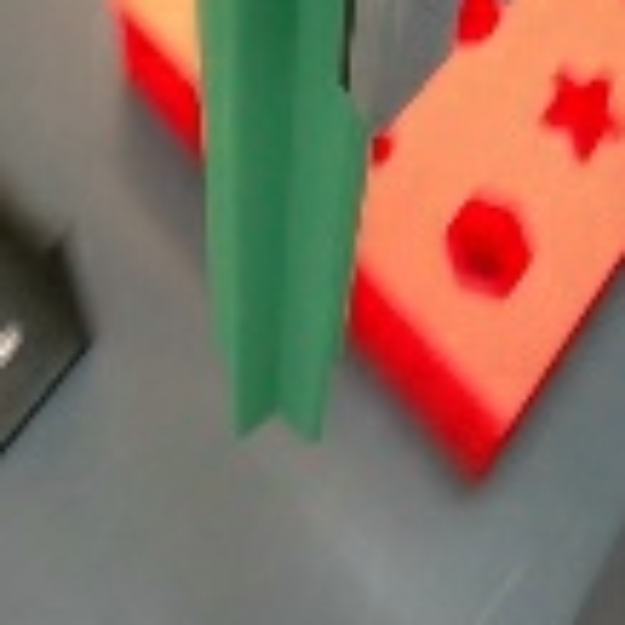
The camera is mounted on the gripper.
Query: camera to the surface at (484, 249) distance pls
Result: Looks like 40.5 centimetres.
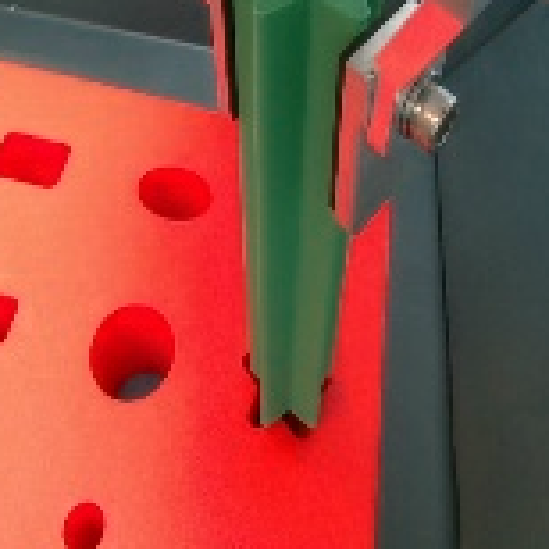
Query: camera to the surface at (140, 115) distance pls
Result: Looks like 29.9 centimetres.
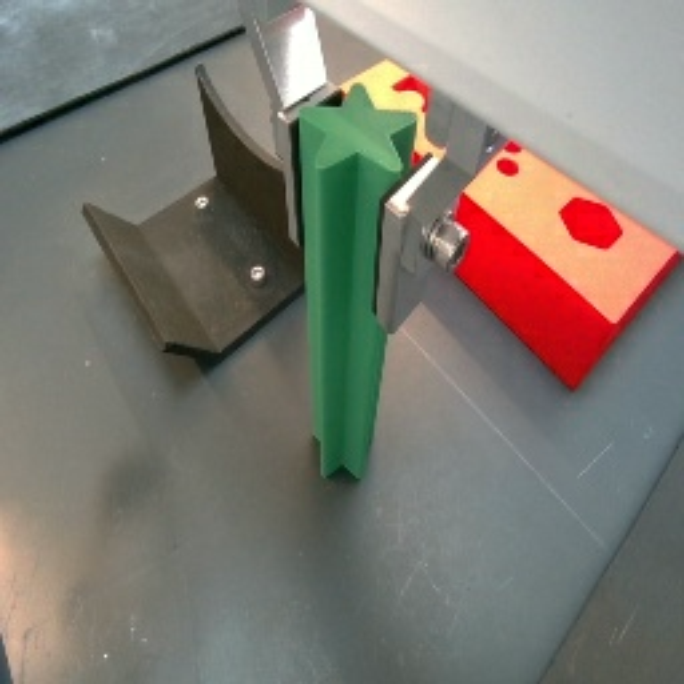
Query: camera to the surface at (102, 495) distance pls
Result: Looks like 22.4 centimetres.
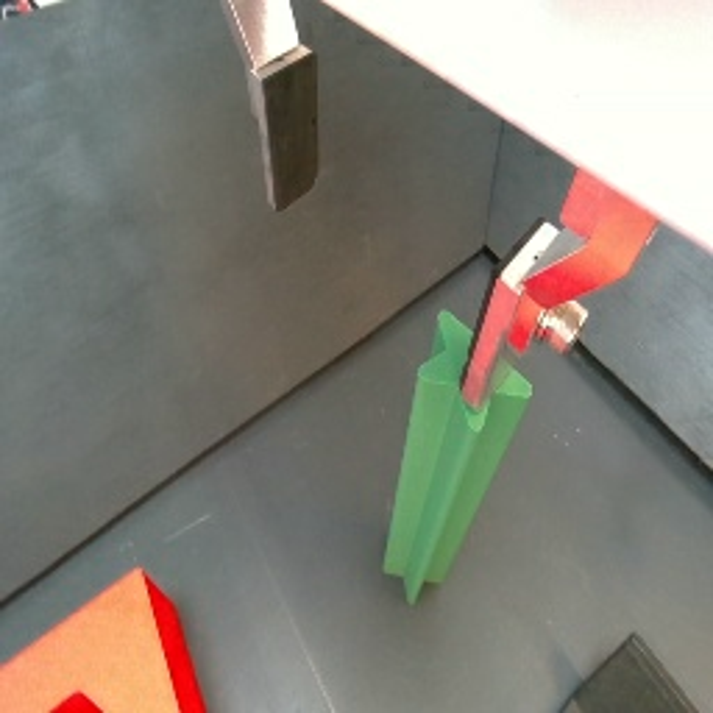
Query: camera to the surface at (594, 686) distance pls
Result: Looks like 21.2 centimetres.
